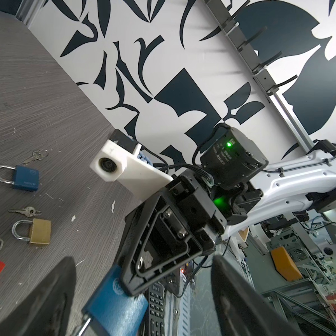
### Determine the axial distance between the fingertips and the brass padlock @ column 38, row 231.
14.6 cm.

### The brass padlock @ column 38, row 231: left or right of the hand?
Left.

